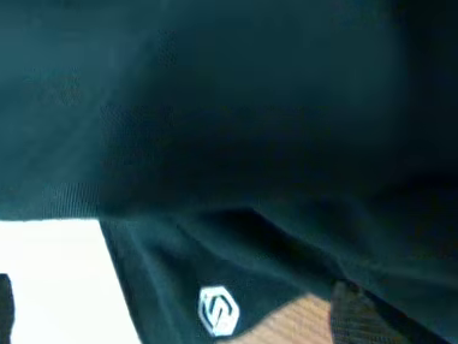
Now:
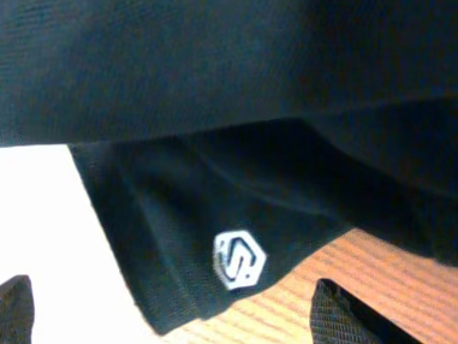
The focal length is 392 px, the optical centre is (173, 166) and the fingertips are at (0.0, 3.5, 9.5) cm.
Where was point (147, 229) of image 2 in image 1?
[147, 278]
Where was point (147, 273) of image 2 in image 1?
[148, 314]
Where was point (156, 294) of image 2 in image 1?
[154, 330]
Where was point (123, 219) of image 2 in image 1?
[134, 274]
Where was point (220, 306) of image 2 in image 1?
out of view
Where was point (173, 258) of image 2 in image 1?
[167, 304]
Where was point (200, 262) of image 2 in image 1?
[188, 309]
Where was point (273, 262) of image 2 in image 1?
[245, 315]
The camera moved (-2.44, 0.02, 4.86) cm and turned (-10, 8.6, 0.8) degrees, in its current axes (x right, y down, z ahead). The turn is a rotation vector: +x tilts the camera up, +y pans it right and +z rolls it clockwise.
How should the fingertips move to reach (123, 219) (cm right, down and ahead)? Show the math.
In image 1: (134, 274)
Lens distortion: small
With the camera's turn undone = (134, 274) rotated by (10, -8.6, -0.8) degrees = (76, 206)
Shift in x = 76 − 123 = -47 px
Pixels from centre = 76 − 173 = -97 px
Depth = (focal length × move right − pixels from centre × move ahead) / shift = (392 × (-2.44) − (-97) × 4.86) / (-47) = (-956.48 − (-471.42)) / (-47) = -485.06 / (-47) = 10.3 cm
Right of the camera = (x − centre x) × depth / focal length = (123 − 173) × 10.3 / 392 = -1.3 cm
Down from the camera = (y − centre y) × depth / focal length = (219 − 166) × 10.3 / 392 = 1.4 cm
Offset = (right, down, depth) − fingertips = (-1.3, 1.4, 10.3) − (0.0, 3.5, 9.5) = (-1.3, -2.1, 0.8) cm
Between the fingers? no
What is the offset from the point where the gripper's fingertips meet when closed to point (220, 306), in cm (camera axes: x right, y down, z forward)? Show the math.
In image 1: out of view, so can't triangulate
Estimated depth ≈ 11.4 cm
Right of the camera = (x − centre x) × depth / focal length = (220 − 173) × 11.4 / 392 = 1.4 cm
Down from the camera = (y − centre y) × depth / focal length = (306 − 166) × 11.4 / 392 = 4.1 cm
Offset = (right, down, depth) − fingertips = (1.4, 4.1, 11.4) − (0.0, 3.5, 9.5) = (1.4, 0.6, 1.9) cm
Between the fingers? no
